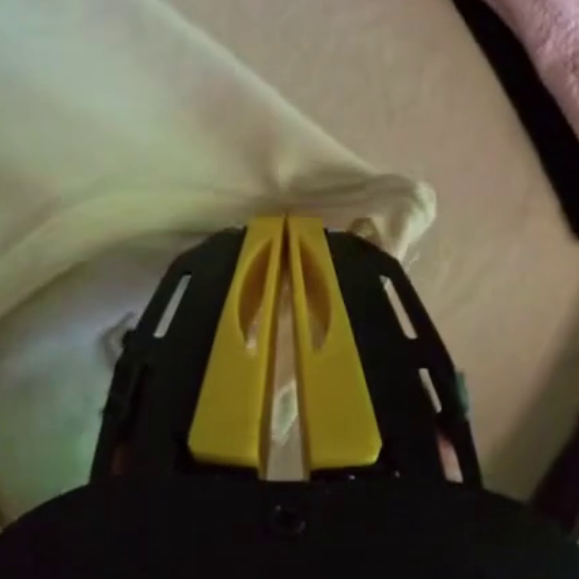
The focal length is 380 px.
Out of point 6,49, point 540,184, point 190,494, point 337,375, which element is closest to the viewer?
point 190,494

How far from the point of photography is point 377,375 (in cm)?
7.6

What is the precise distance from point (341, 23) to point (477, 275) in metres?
0.160

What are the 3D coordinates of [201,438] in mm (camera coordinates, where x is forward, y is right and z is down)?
(65, -15, 27)

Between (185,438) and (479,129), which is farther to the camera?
(479,129)

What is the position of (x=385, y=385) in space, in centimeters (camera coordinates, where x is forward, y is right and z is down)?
(7.4, 1.9, 1.9)

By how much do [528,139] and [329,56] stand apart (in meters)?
0.132

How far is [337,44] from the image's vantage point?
18.2 centimetres

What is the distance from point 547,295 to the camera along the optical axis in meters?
0.191

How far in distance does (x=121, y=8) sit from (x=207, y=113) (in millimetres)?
89

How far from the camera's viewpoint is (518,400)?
18.5 cm

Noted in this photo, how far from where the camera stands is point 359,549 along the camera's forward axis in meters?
0.047

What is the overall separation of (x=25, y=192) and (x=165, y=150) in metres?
0.071

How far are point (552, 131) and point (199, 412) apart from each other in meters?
0.243

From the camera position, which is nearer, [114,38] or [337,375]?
[337,375]

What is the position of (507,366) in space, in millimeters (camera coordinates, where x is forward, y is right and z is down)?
(185, 116, 44)

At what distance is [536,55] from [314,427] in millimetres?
249

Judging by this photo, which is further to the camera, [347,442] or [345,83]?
[345,83]

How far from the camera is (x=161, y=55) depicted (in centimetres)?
16.4

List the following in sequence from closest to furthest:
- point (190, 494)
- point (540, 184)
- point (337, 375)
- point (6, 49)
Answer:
point (190, 494), point (337, 375), point (6, 49), point (540, 184)

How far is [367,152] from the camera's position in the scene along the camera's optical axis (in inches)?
7.05

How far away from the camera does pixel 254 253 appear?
0.338 ft

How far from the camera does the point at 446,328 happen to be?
0.181 metres
